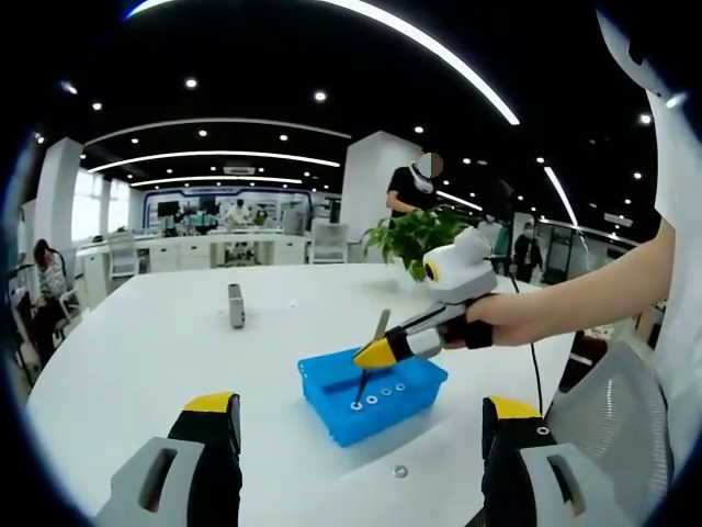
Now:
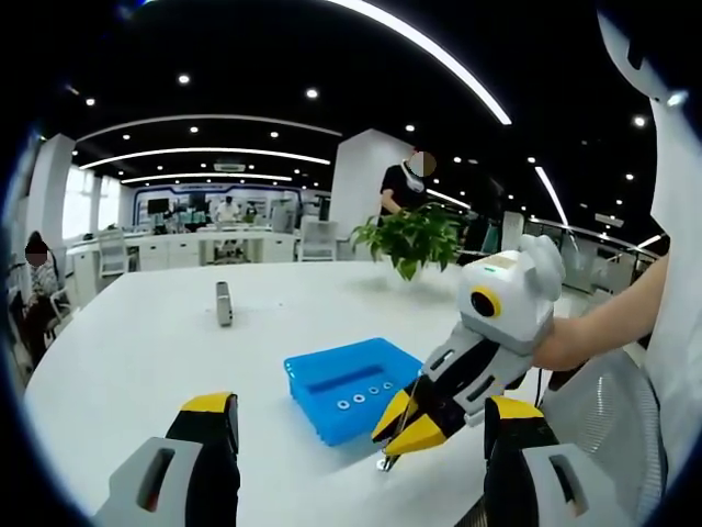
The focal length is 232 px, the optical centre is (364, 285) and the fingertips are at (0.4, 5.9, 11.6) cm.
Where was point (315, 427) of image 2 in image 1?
[328, 428]
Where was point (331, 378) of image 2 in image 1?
[345, 379]
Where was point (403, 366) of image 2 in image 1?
[415, 368]
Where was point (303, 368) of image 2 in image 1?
[316, 369]
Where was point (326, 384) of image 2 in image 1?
[339, 386]
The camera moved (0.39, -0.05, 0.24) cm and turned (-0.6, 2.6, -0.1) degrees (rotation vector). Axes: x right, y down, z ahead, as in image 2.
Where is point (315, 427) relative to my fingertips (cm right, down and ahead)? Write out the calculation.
In image 1: (328, 428)
Lens distortion: too large to triangulate
Depth by eye ≈ 22.1 cm
Right of the camera ≈ -5.5 cm
Down from the camera ≈ 15.9 cm
From the fingertips = (right, down, depth) - fingertips = (-5.5, 15.9, 22.1) - (0.4, 5.9, 11.6) = (-5.9, 10.0, 10.5) cm
Is that point where the fingertips would close? no
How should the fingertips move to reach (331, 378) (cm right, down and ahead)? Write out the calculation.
In image 1: (345, 379)
Lens distortion: small
With the camera's turn undone = (345, 379) rotated by (0.6, -2.6, 0.1) degrees = (334, 377)
Disparity in x = 334 - 331 = 3 px, too small to triangulate
Depth by eye ≈ 31.6 cm
Right of the camera ≈ -4.7 cm
Down from the camera ≈ 13.5 cm
From the fingertips = (right, down, depth) - fingertips = (-4.7, 13.5, 31.6) - (0.4, 5.9, 11.6) = (-5.1, 7.6, 20.0) cm
Is that point where the fingertips would close? no
